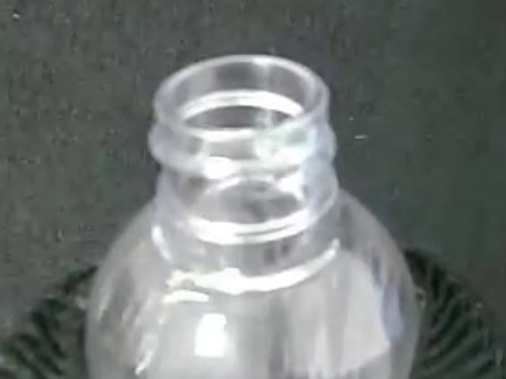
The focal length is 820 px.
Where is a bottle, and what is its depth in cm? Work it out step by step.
Pixel: (253, 325)
Edge pixels: (88, 336), (415, 336)
Apparent span = 415 − 88 = 327 px
Actual span ≈ 4.5 cm
Depth = focal length × actual span / apparent span = 820 × 4.5 / 327 = 11.3 cm
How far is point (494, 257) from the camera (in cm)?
23.4
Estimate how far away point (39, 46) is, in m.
0.210
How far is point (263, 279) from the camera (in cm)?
10.6
